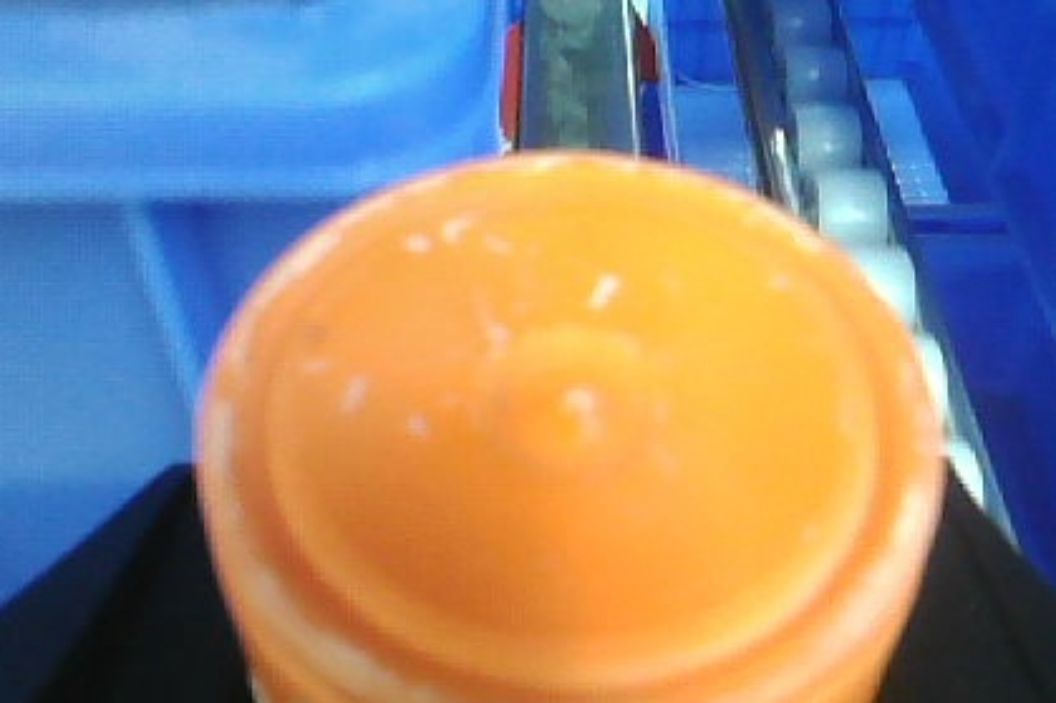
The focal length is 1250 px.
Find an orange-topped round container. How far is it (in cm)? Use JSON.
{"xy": [570, 442], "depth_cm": 7.6}
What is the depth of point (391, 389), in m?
0.079
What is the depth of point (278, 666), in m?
0.073
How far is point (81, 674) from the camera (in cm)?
7.6
